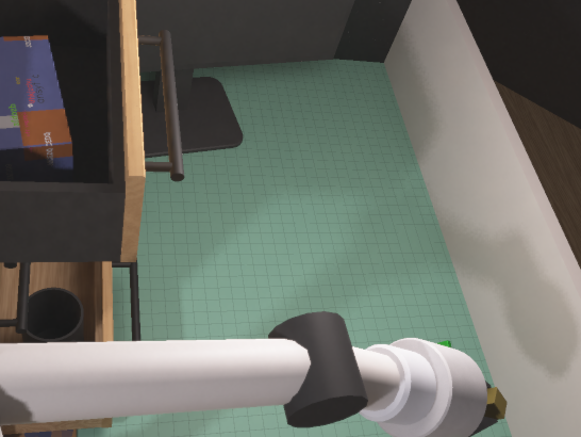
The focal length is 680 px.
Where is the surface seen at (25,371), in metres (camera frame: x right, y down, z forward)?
(-0.140, 0.081, 0.358)

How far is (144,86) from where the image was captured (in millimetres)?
1201

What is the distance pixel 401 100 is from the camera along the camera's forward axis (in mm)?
1338

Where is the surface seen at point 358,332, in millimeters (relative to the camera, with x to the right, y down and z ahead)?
(102, 170, 1022)

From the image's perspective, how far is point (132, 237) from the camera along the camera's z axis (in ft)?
1.677

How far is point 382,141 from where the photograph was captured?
4.201 feet

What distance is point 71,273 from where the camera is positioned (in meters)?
0.942

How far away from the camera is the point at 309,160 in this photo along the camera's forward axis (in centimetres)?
120.6

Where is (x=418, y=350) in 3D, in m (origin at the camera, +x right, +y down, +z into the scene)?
(0.103, 0.106, 0.548)

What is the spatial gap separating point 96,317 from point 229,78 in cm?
61.0

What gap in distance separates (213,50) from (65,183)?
2.205 ft

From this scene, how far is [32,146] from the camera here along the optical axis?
496mm

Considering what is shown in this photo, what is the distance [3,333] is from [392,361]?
1.877 feet

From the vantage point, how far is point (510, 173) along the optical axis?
0.992 metres

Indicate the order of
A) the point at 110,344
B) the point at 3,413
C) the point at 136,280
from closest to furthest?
the point at 3,413
the point at 110,344
the point at 136,280

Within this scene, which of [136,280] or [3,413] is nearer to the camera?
[3,413]

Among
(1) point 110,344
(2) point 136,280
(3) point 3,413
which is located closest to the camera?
(3) point 3,413

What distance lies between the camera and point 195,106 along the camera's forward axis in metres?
1.204

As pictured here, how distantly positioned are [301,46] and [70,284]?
1.779 feet

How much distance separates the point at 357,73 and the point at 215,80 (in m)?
0.302

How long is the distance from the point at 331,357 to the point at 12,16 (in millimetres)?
432
